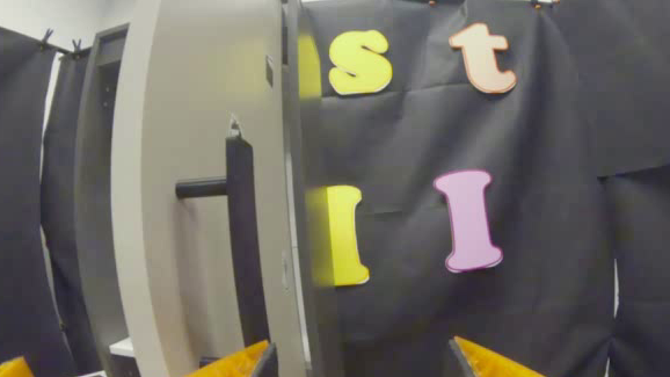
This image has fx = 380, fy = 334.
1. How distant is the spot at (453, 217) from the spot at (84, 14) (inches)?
~73.1 inches.
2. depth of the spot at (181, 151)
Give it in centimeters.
~17.5 centimeters.
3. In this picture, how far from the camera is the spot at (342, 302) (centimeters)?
~95.0 centimeters.
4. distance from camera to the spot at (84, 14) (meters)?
~1.284 meters.
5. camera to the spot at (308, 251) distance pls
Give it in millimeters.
~451 millimeters.
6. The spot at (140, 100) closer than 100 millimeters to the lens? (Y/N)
N.
